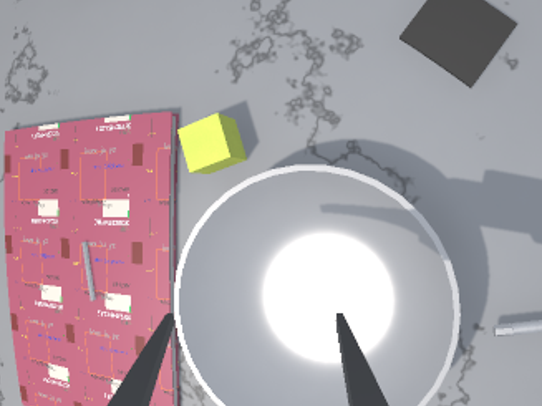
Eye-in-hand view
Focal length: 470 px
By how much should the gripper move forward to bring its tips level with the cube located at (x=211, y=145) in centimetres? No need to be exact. Measured along the approach axis, the fingertips are short of the cube located at (x=211, y=145) by 11 cm.
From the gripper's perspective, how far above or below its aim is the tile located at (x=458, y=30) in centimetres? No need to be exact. The gripper's vertical error to the tile located at (x=458, y=30), expressed in its own frame, is 10 cm up.
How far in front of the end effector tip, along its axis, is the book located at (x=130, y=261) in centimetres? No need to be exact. The axial distance from the jaws to the book located at (x=130, y=261) is 12 cm.
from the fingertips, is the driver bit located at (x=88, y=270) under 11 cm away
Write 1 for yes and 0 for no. 0
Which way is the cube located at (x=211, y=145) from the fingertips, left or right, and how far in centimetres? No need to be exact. Relative to the jaws, the side-to-side position of the cube located at (x=211, y=145) is 3 cm left.
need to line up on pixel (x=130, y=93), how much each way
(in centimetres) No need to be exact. Relative to where the gripper currently aims, pixel (x=130, y=93) lies 9 cm left and 6 cm up.
